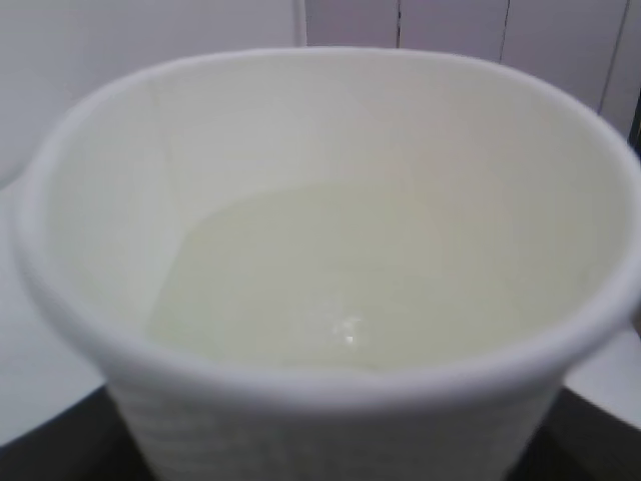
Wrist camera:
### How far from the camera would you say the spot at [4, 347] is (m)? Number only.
0.336

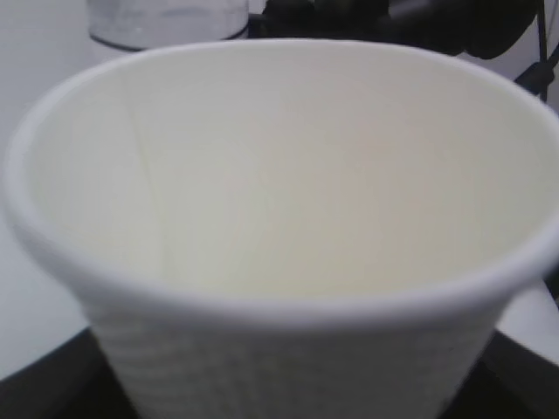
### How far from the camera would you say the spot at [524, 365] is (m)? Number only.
0.072

